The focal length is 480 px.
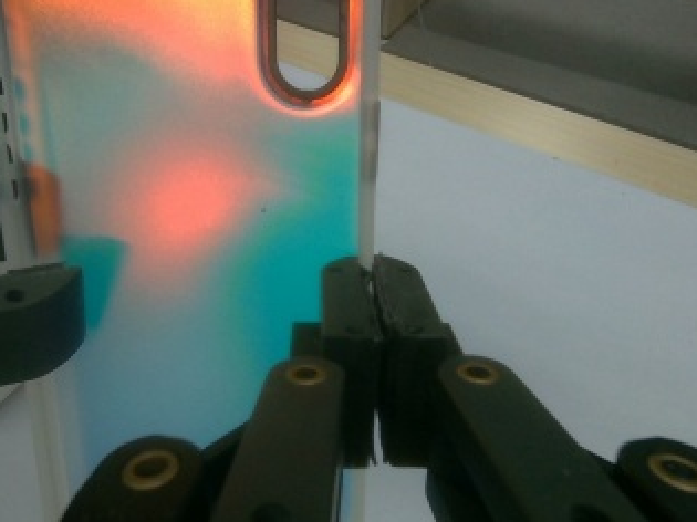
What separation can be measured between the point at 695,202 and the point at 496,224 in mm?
159

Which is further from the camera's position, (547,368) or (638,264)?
(638,264)

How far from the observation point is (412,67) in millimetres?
468

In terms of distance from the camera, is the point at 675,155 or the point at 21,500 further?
the point at 675,155

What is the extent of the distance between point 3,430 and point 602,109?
5.802 ft

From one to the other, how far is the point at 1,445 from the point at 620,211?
38.7 centimetres

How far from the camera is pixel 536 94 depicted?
1.634m

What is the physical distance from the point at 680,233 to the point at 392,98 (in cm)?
24.2

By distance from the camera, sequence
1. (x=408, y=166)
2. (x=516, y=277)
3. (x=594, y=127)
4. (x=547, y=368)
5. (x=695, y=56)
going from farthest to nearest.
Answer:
(x=695, y=56)
(x=594, y=127)
(x=408, y=166)
(x=516, y=277)
(x=547, y=368)

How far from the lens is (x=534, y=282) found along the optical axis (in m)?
0.293

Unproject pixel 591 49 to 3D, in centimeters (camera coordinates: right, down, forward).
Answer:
(89.2, -77.8, 181.4)

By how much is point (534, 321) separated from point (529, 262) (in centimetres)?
4.3

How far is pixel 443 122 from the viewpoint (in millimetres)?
383

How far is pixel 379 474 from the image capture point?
22.5cm

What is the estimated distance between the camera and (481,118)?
1.361 feet

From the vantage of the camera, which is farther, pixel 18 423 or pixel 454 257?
pixel 454 257

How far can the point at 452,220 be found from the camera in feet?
1.055

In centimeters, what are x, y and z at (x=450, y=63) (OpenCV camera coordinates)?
(36.0, -70.8, 174.0)

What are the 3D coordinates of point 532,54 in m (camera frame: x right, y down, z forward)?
(0.667, -0.756, 1.792)

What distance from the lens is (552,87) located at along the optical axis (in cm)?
166.7

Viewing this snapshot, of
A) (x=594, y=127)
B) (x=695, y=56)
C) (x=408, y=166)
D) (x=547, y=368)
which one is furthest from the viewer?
(x=695, y=56)

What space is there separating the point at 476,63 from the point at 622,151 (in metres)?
1.517

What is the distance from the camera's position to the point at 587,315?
0.280 metres
